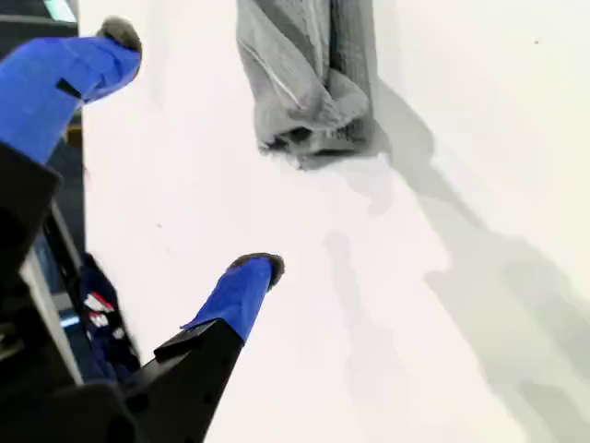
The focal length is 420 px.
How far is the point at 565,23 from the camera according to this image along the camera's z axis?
114 mm

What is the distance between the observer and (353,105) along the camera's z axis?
0.515 feet
